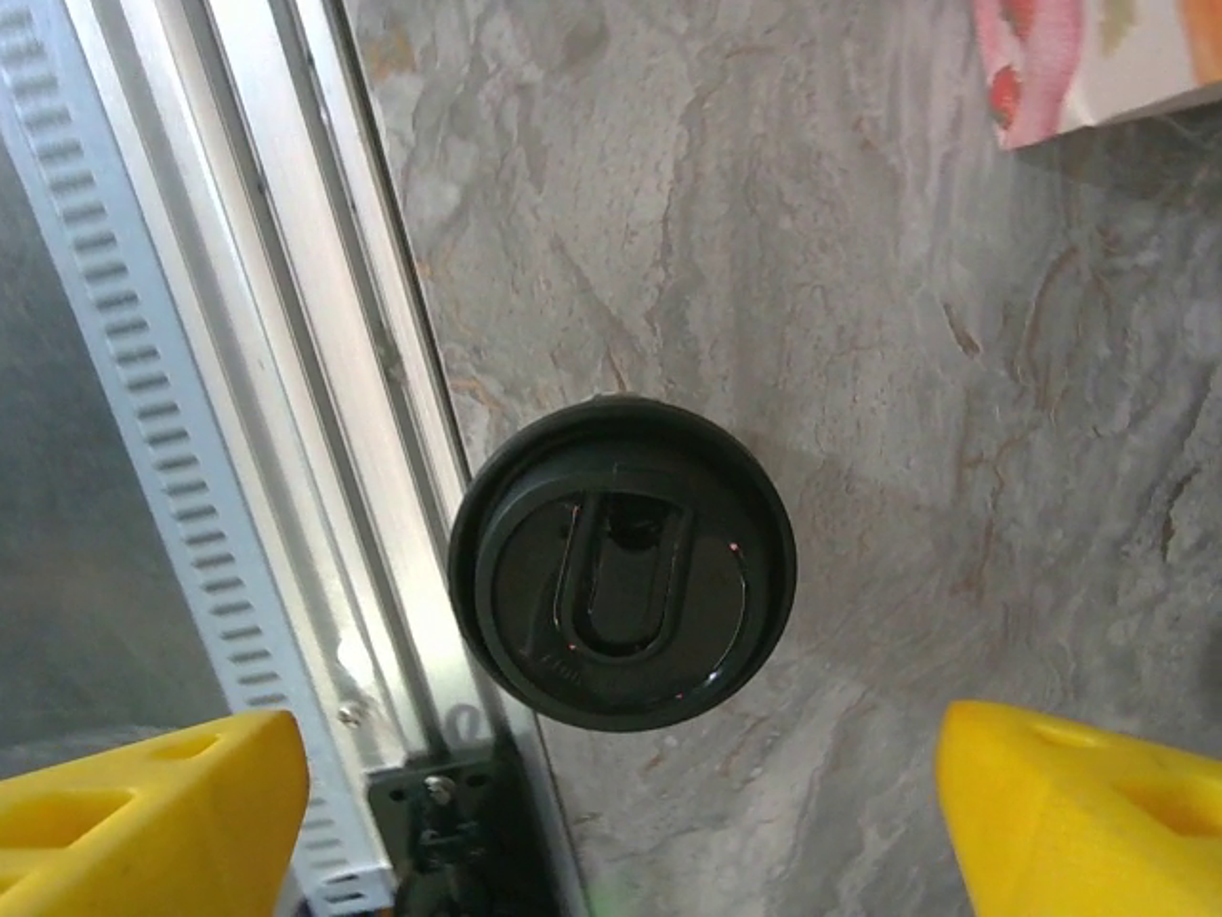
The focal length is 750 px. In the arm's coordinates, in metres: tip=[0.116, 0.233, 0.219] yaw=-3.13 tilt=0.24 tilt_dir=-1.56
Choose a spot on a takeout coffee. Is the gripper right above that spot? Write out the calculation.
Takeout coffee: pixel (621, 564)
Going straight down, the gripper lands at: (618, 538)
Error right in the picture ≈ 0.001 m
Error up in the picture ≈ -0.006 m
Picture right, in the arm's axes = (cos(yaw), sin(yaw)) = (cos(-3.13), sin(-3.13)) = (-1.000, -0.012)
Picture up, in the arm's axes = (-sin(yaw), cos(yaw)) = (0.012, -1.000)
Move = error right · picture right + error up · picture up = 0.001 · (-1.000, -0.012) + (-0.006) · (0.012, -1.000) = (-0.001, 0.006) m
New position = tip + move = (0.116, 0.233) + (-0.001, 0.006) = (0.115, 0.239) m
Length of the move = √((-0.001)² + 0.006²) = 0.006 m
Lined up (within 0.02 m)? 0.006 < 0.02, so yes
